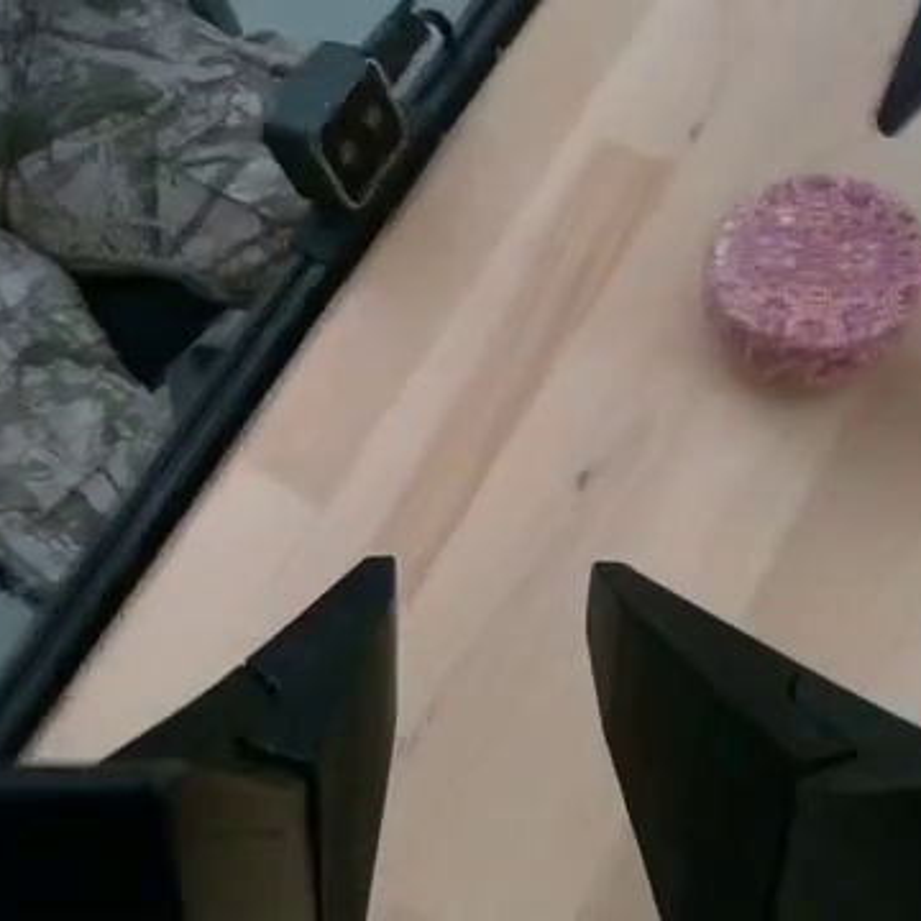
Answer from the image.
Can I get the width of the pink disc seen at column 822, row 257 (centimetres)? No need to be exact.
7 centimetres
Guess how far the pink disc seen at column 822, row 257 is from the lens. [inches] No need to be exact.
10 inches
